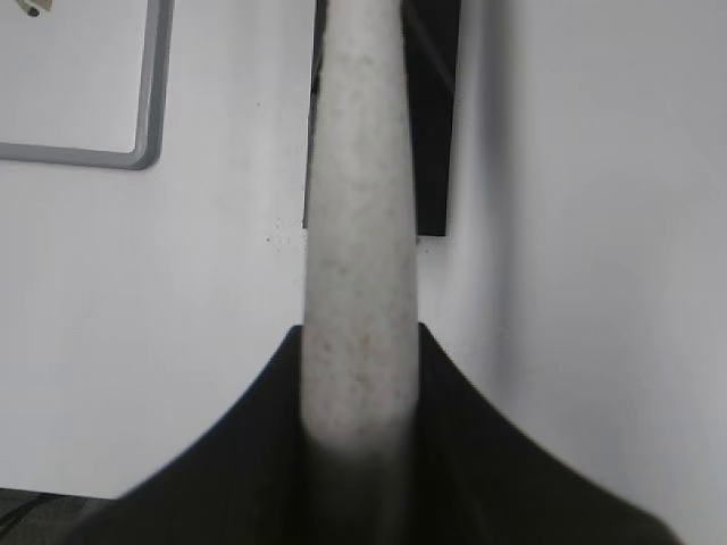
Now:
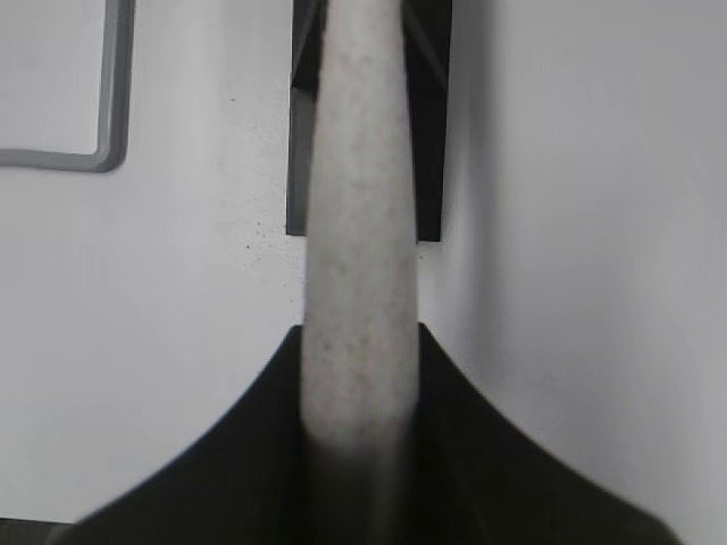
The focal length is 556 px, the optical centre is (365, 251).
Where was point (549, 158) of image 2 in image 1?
[553, 158]
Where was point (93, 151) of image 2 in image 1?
[131, 150]
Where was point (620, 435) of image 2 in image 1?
[625, 427]
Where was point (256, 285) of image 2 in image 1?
[275, 276]
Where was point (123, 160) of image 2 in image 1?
[157, 158]
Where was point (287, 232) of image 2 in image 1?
[305, 226]
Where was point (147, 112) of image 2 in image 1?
[179, 115]
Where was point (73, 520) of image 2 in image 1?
[98, 498]
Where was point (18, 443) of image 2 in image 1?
[50, 422]
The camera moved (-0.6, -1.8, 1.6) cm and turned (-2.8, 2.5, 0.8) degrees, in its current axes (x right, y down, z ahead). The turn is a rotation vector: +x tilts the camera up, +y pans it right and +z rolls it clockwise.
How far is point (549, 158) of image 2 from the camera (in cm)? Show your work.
In image 1: (553, 158)
Lens distortion: small
Without the rotation = (553, 158) rotated by (2.8, -2.5, -0.8) degrees = (526, 129)
Parallax in y = 129 − 158 = -29 px
Pixels from centre = 129 − 251 = -122 px
Depth = (focal length × move down − pixels from centre × move ahead) ÷ parallax = (556 × (-1.8) − (-122) × 1.6) ÷ (-29) = (-1000.8 − (-195.2)) ÷ (-29) = -805.6 ÷ (-29) = 27.8 cm
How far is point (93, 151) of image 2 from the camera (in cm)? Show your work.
In image 1: (131, 150)
Lens distortion: small
Without the rotation = (131, 150) rotated by (2.8, -2.5, -0.8) degrees = (98, 123)
Parallax in y = 123 − 151 = -28 px
Pixels from centre = 123 − 251 = -128 px
Depth = (focal length × move down − pixels from centre × move ahead) ÷ parallax = (556 × (-1.8) − (-128) × 1.6) ÷ (-28) = (-1000.8 − (-204.8)) ÷ (-28) = -796 ÷ (-28) = 28.4 cm
